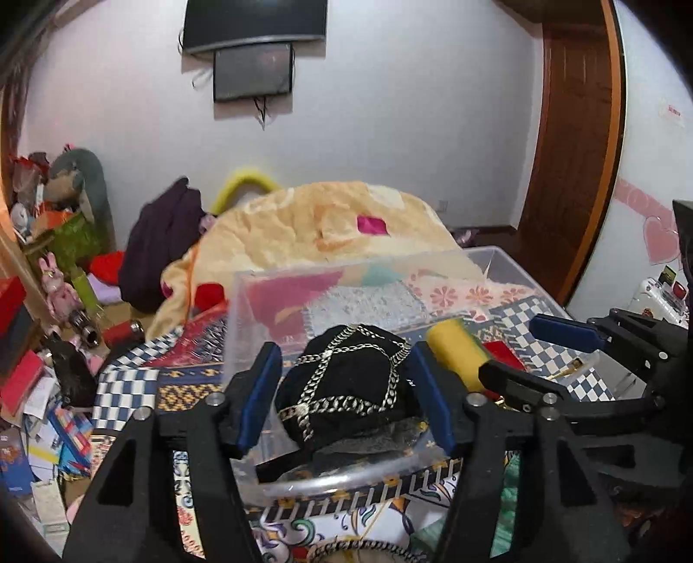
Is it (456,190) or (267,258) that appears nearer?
(267,258)

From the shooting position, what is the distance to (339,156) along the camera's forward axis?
4.566 ft

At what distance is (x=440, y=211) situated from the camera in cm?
180.0

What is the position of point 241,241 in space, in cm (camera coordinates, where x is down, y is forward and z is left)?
(-9.7, 63.9, 27.1)

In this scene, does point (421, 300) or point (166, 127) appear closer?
point (421, 300)

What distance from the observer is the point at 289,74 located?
3.254 ft

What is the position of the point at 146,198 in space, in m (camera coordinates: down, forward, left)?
(-0.467, 1.153, 1.148)

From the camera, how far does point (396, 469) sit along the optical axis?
0.092m

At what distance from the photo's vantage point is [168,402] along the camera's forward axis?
6.89 inches

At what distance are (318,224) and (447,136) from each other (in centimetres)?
133.1

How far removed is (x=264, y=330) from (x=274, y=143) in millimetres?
1315

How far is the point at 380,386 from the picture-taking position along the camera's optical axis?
0.129m

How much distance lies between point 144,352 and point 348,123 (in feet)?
4.687

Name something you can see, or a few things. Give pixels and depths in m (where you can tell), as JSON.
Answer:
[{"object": "clear plastic bin", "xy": [303, 282]}, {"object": "wooden door", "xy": [572, 152]}, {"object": "beige blanket", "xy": [338, 225], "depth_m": 0.677}]

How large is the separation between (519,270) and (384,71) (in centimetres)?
147.9

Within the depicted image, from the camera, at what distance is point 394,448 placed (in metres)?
0.152

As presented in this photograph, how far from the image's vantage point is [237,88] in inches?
37.71

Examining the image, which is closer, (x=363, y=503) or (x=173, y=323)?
(x=363, y=503)
